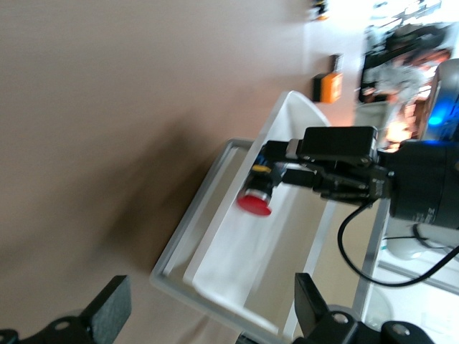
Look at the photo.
Q: What is the separation between the fingertips and the red cap near column 254, row 204?
(1) 0.021 m (2) 0.153 m (3) 0.040 m (4) 0.079 m
A: 2
